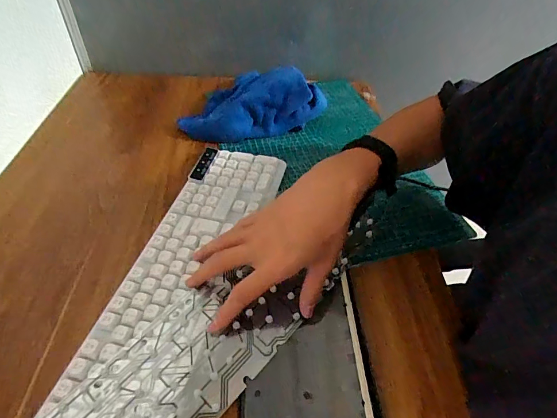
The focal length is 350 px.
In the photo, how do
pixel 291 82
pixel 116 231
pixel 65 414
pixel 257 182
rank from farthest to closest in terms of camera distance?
pixel 291 82 → pixel 257 182 → pixel 116 231 → pixel 65 414

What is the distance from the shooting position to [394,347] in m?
0.36

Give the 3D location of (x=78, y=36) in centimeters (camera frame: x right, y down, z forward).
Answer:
(-44.0, -38.1, 77.0)

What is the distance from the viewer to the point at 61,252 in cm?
40.5

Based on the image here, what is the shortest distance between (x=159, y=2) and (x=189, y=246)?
0.42 meters

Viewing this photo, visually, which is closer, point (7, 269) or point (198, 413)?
point (198, 413)

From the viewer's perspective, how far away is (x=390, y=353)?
0.36 metres

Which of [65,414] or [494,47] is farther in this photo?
[494,47]

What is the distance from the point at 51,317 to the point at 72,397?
0.327ft

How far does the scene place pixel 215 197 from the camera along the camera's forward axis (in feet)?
1.55

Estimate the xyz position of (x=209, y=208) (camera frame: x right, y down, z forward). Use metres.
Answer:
(-0.090, -0.001, 0.458)

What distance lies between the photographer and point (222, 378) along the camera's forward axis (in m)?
0.31

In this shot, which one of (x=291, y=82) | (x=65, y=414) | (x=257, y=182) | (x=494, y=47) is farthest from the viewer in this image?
(x=494, y=47)

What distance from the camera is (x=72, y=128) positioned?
662mm

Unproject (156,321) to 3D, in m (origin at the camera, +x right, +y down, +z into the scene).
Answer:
(-0.121, 0.112, 0.347)

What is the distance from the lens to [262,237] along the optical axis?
0.34 m

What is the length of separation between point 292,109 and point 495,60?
0.49 metres

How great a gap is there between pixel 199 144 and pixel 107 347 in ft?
1.14

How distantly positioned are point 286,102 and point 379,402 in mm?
453

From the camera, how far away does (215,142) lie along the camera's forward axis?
59.0cm

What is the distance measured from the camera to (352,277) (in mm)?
407

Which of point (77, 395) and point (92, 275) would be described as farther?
point (92, 275)

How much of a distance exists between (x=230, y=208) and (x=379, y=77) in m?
0.53
